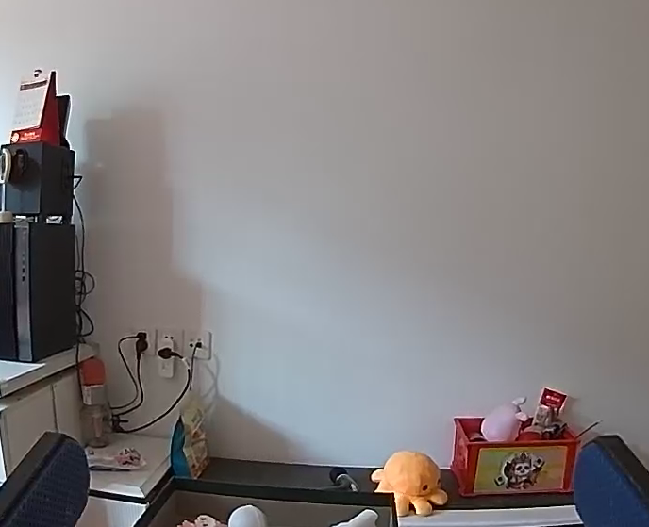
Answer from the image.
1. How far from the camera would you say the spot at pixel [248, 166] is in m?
~1.69 m
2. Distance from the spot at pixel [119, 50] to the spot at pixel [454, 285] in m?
~1.29 m
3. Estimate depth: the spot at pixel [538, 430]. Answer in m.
~1.53 m
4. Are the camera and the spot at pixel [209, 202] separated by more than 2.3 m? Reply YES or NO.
NO
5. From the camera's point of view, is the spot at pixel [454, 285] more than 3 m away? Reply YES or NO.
NO
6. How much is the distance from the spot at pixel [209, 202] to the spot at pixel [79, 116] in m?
~0.54 m
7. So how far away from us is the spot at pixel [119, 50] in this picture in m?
~1.72 m
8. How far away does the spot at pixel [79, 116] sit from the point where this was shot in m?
~1.72 m
